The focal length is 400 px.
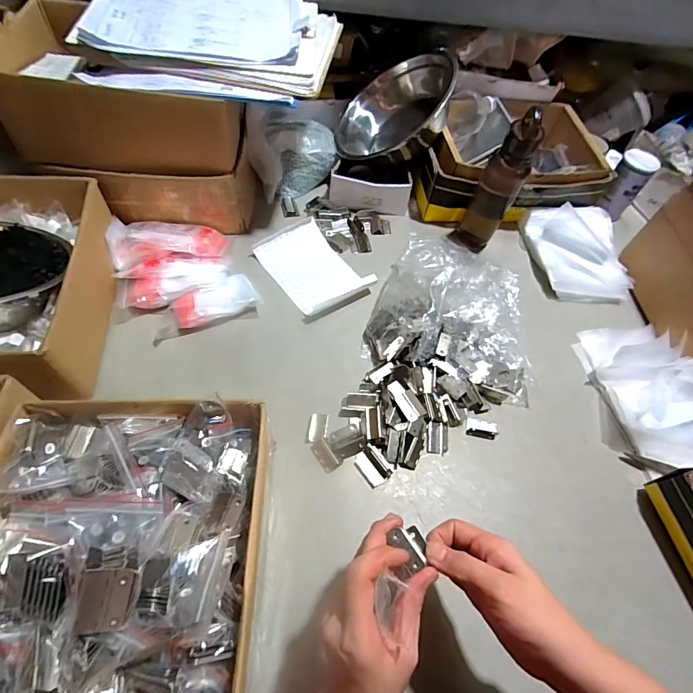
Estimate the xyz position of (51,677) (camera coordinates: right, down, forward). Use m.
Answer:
(-0.219, 0.245, 0.300)

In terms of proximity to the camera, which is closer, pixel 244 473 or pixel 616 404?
pixel 244 473

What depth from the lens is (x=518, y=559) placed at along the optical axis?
33.1 cm

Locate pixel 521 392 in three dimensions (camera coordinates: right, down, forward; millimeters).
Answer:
(259, 68, 597)

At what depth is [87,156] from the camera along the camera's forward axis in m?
0.595

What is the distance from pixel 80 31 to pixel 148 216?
9.75 inches

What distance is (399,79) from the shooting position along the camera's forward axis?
30.78 inches

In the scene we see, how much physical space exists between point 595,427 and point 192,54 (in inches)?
30.85

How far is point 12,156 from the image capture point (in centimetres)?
59.3

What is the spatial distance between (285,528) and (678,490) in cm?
46.8

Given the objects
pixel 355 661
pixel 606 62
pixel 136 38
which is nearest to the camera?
pixel 355 661

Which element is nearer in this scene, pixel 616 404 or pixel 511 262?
pixel 616 404

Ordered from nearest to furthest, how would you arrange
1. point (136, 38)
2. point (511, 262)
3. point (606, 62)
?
1. point (136, 38)
2. point (511, 262)
3. point (606, 62)

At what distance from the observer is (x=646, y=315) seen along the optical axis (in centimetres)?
71.4

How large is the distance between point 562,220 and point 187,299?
0.687m

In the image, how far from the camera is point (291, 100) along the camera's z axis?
55.5 cm

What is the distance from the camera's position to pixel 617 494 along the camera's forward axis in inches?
21.07

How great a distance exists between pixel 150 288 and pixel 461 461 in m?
0.512

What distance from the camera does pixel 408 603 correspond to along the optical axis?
325mm

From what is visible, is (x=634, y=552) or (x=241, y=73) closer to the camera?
(x=634, y=552)

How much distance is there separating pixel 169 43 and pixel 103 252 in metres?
0.303

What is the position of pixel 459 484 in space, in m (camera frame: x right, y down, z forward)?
(0.146, 0.180, 0.526)

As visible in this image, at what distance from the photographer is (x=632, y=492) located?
535mm
